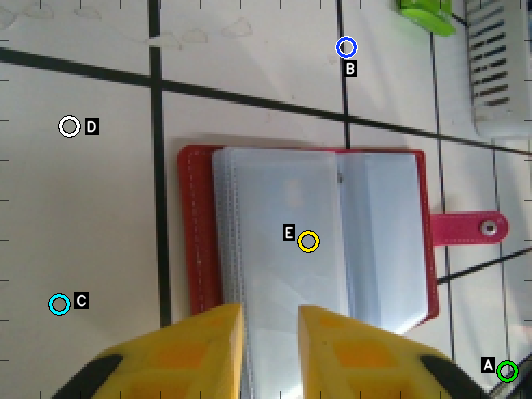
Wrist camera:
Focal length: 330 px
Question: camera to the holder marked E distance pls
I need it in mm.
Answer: 132

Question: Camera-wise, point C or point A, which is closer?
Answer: point C

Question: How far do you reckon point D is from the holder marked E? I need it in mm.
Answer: 92

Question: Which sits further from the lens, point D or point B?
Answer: point B

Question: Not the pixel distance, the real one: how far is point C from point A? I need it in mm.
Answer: 350

